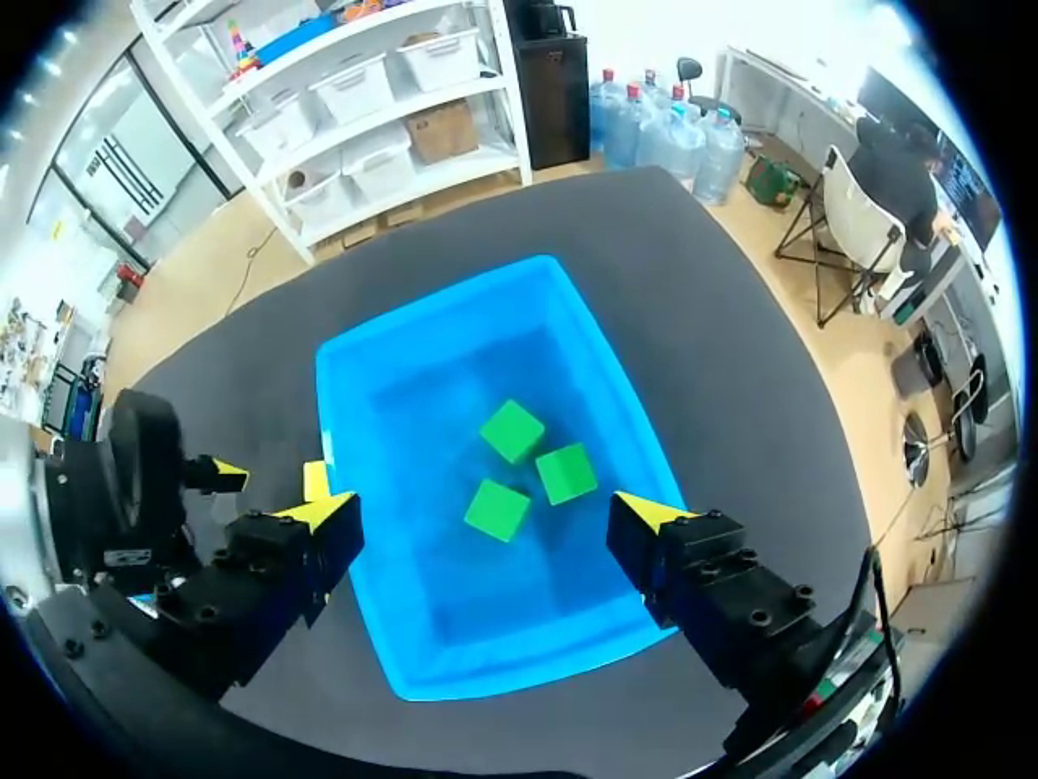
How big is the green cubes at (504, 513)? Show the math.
Physical span ~ 3.2 cm
Edge pixels: (473, 498), (523, 523)
Span in pixels = sqrt((523 - 473)**2 + (523 - 498)**2) = 56 px
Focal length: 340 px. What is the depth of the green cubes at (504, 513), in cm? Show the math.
Distance from the camera = focal length * physical span / span in pixels = 340 * 3.2 / 56 = 19.4 cm
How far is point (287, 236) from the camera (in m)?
1.28
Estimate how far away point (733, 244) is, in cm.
27.3
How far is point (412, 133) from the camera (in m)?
1.17
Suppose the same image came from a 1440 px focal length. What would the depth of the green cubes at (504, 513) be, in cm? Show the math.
Distance from the camera = focal length * physical span / span in pixels = 1440 * 3.2 / 56 = 82.3 cm
